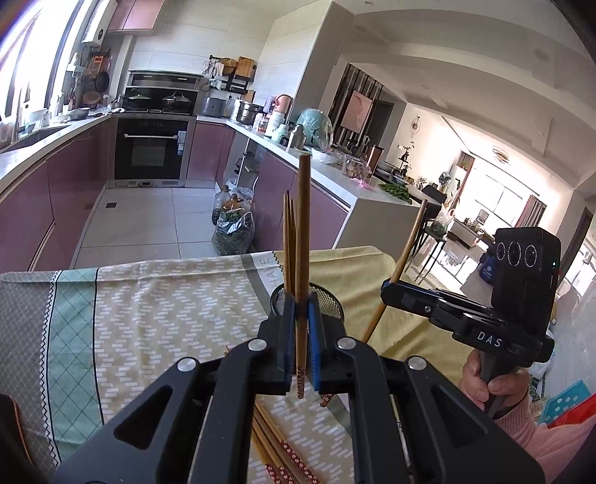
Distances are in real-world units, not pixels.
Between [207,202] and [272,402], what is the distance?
7.006 ft

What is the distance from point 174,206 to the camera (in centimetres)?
184.4

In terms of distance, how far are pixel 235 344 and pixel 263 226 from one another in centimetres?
116.3

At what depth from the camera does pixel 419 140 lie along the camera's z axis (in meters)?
4.457

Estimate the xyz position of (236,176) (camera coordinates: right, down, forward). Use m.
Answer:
(-0.527, -0.548, 1.832)

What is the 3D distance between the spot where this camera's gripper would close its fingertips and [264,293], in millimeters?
257

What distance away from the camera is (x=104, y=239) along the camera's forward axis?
1186 mm

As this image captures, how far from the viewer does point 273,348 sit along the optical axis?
3.07 inches

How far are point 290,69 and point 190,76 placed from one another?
1.189 metres

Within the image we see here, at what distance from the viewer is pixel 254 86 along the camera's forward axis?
2246 mm

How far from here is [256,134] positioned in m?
1.505

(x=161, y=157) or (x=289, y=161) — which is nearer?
(x=289, y=161)

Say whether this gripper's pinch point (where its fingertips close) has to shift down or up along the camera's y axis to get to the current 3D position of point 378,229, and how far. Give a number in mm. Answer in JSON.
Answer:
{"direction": "up", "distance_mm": 84}

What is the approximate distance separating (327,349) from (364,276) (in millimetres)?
453

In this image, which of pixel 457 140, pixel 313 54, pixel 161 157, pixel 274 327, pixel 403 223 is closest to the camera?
pixel 274 327

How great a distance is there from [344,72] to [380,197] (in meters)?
3.258

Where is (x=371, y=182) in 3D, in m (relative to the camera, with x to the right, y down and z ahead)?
(0.381, -0.310, 1.147)

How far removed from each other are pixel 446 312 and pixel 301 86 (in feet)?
6.322

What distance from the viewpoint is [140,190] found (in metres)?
1.851

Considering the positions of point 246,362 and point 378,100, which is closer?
point 246,362

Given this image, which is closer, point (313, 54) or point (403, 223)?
point (403, 223)

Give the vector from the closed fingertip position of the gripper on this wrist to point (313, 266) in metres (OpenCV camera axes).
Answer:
(0.029, 0.017, 0.346)

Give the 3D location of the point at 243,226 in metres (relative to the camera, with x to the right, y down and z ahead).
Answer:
(-0.350, -0.091, 1.398)

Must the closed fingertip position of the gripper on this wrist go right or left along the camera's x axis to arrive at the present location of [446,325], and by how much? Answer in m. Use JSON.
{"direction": "right", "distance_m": 0.101}

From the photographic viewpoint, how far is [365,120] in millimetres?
3560

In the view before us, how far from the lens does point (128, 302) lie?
0.833 ft

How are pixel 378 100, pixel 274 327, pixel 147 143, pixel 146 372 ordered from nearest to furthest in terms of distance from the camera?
pixel 274 327 < pixel 146 372 < pixel 147 143 < pixel 378 100
